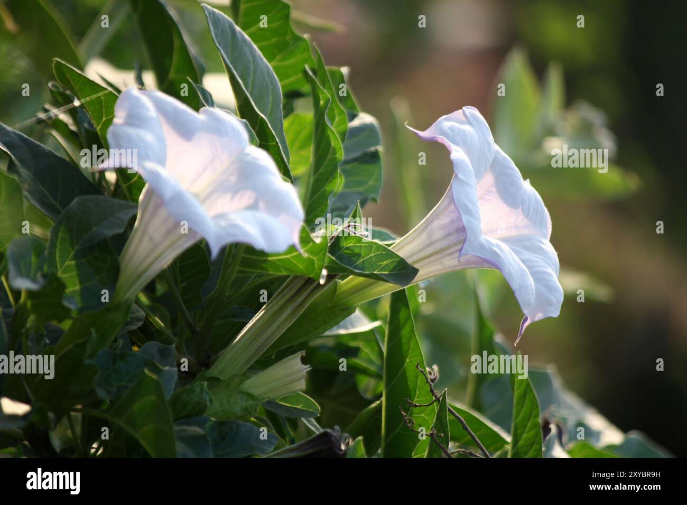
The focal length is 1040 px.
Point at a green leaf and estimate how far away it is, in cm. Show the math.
Location: (252, 86)
Opposite edges: (205, 5), (292, 179)
Apparent size = sqrt((292 - 205)^2 + (179 - 5)^2) = 195 px
Real size: about 11.0 cm
Distance from the camera = focal length * real size / apparent size = 1040 * 11.0 / 195 = 58.7 cm
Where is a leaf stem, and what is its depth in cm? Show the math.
Location: (455, 414)
Opposite edges: (415, 365), (489, 457)
Apparent size = sqrt((489 - 415)^2 + (457 - 365)^2) = 118 px
Real size: about 7.0 cm
Distance from the camera = focal length * real size / apparent size = 1040 * 7.0 / 118 = 61.7 cm
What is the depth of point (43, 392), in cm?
52.9
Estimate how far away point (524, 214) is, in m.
0.594
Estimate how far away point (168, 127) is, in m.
0.515
